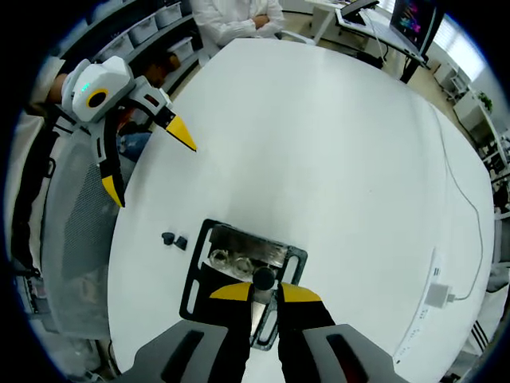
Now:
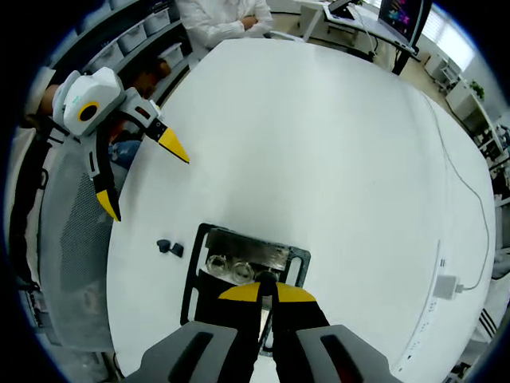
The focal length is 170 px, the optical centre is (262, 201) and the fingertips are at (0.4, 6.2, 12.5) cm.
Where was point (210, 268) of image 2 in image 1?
[213, 262]
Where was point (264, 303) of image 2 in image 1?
[261, 297]
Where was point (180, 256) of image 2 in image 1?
[183, 249]
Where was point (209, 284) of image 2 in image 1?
[211, 277]
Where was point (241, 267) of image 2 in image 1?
[242, 262]
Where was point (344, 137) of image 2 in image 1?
[347, 141]
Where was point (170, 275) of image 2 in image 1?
[173, 267]
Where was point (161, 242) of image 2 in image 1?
[166, 234]
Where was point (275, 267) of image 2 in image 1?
[273, 264]
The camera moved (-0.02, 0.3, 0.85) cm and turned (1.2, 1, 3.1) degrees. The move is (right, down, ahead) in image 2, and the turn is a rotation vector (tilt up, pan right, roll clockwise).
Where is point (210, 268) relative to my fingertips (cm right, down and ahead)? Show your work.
Same point in image 1: (213, 262)
Lens distortion: small
Without the rotation = (213, 262) rotated by (-1.2, -1, -3.1) degrees = (213, 269)
Parallax in x = 213 − 210 = 3 px, too small to triangulate
Depth by eye ≈ 14.1 cm
Right of the camera ≈ -4.7 cm
Down from the camera ≈ 6.1 cm
Offset = (right, down, depth) − fingertips = (-4.7, 6.1, 14.1) − (0.4, 6.2, 12.5) = (-5.1, -0.1, 1.6) cm
Between the fingers? no
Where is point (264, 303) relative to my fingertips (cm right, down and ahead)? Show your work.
Same point in image 1: (261, 297)
Lens distortion: too large to triangulate
Depth by eye ≈ 13.5 cm
Right of the camera ≈ 0.1 cm
Down from the camera ≈ 9.3 cm
Offset = (right, down, depth) − fingertips = (0.1, 9.3, 13.5) − (0.4, 6.2, 12.5) = (-0.3, 3.1, 1.0) cm
Between the fingers? no
